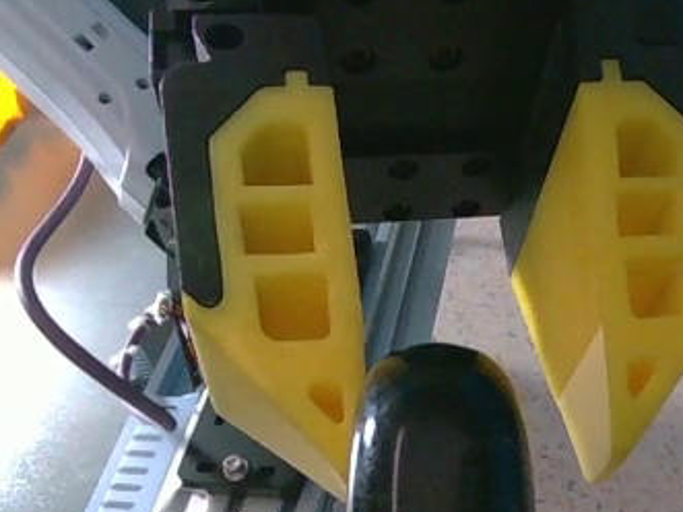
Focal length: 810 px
In this image, the depth of the surface at (599, 339) is roughly 124 mm.
For the surface at (463, 162) versus the case located at (434, 469), closer to the camera is the case located at (434, 469).
From the lens, the surface at (203, 492) is about 433 mm away.
Along the camera's viewing axis, the surface at (628, 477) is 379 mm out.
From where the picture was taken, the surface at (386, 498) is about 78 mm away.
The 3D distance between the case located at (434, 469) and the surface at (203, 492) comes to 379 mm.
